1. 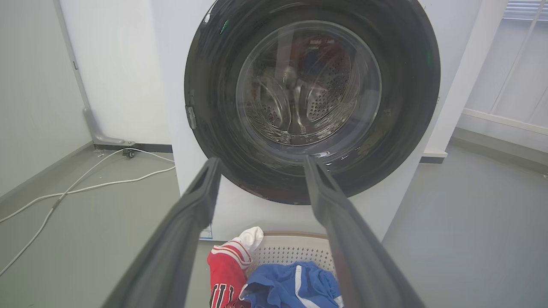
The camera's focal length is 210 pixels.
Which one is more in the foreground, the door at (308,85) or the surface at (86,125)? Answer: The door at (308,85) is the nearer one.
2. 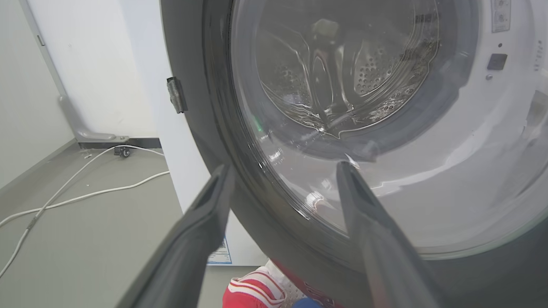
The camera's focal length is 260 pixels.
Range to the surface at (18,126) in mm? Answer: The camera is 905 millimeters from the surface at (18,126).
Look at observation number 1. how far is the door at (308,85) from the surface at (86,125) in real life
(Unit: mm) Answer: Somewhere around 1200 millimeters.
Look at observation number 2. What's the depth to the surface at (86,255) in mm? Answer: 713 millimeters or so.
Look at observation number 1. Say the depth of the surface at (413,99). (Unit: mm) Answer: Maybe 405 millimeters.
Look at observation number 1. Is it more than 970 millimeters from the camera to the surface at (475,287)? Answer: No.
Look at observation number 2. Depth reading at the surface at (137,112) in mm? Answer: Around 1081 millimeters.
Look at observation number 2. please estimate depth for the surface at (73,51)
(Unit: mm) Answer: Its depth is about 975 millimeters.
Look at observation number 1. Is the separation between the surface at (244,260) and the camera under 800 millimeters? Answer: Yes.
